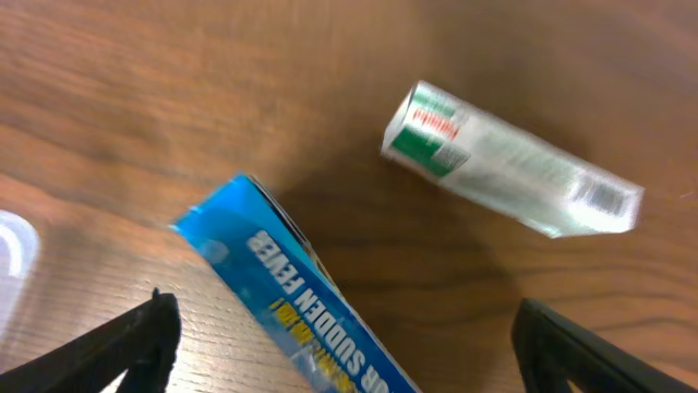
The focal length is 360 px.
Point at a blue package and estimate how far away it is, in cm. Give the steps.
Location: (238, 228)
Opposite edges: (267, 332), (329, 278)
Apparent size = √((329 − 267)² + (332 − 278)²) = 82 px
Actual size ≈ 2.2 cm
Distance from the camera = focal length × actual size / apparent size = 360 × 2.2 / 82 = 9.7 cm
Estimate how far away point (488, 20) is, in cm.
23.1
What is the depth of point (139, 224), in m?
0.19
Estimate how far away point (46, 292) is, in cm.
18.3
